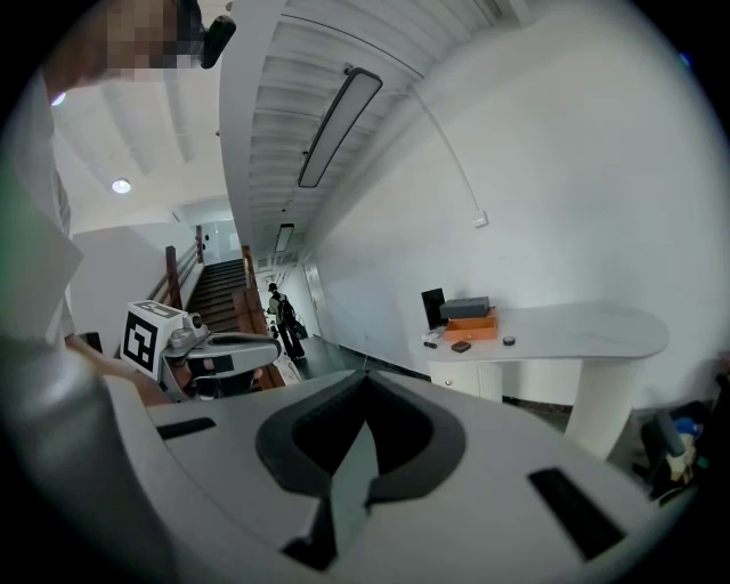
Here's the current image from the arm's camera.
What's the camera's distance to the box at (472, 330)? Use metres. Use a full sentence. Seen from the camera, the box at (472, 330) lies at a depth of 0.693 metres.
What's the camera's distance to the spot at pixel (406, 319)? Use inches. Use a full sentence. The z-distance from the camera to the spot at pixel (406, 319) is 65.1 inches.
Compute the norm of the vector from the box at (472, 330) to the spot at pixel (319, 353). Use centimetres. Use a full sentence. The estimated distance from the spot at pixel (319, 353) to the box at (472, 330) is 320.1 centimetres.
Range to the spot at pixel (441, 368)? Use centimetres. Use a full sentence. Seen from the camera, the spot at pixel (441, 368) lies at a depth of 72.3 centimetres.
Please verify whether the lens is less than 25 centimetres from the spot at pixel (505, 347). nope
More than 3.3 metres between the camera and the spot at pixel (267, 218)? nope
